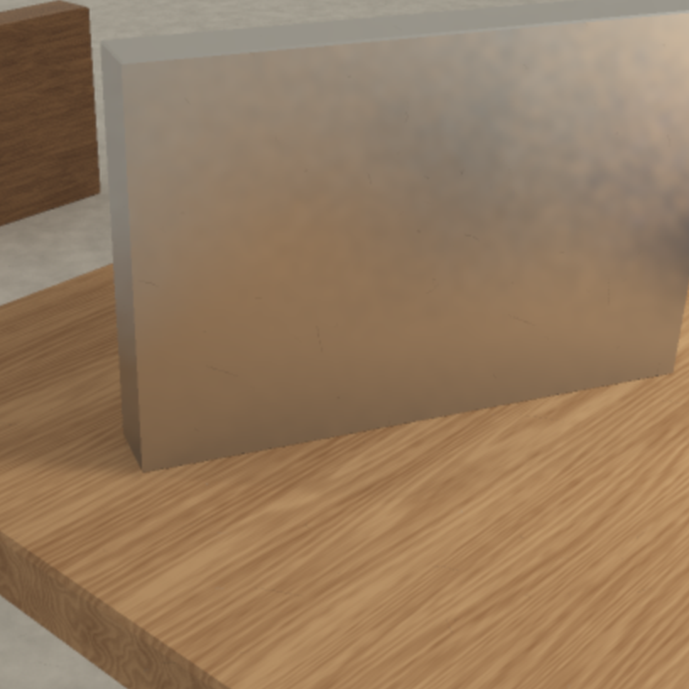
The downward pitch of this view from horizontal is 27°.
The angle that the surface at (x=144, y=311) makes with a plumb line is 0°.
